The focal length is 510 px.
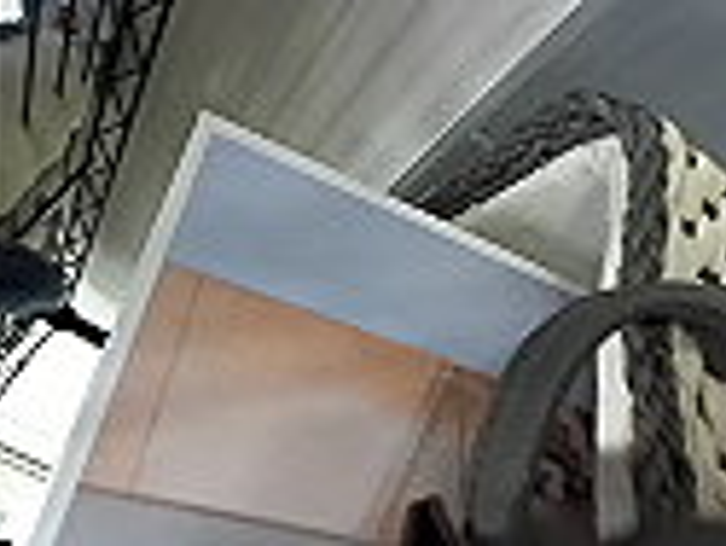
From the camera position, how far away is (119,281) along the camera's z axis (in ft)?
2.167

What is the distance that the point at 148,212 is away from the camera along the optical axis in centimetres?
54.3

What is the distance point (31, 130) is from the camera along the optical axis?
292 millimetres

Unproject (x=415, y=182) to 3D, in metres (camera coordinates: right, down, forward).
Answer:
(0.037, -0.064, 0.360)

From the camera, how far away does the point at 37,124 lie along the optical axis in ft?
0.965

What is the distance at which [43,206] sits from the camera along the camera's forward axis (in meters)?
0.397

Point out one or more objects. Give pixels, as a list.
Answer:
- box [333,380]

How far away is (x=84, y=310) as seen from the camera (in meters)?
0.760

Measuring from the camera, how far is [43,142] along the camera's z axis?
29.9 centimetres

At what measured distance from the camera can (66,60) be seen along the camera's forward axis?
0.306 metres
